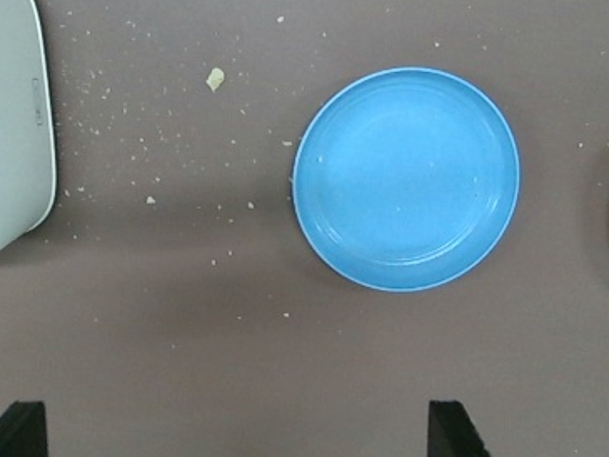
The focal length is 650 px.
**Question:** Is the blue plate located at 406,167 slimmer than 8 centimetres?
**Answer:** No.

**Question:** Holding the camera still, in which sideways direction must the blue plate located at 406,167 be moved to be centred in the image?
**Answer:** Left.

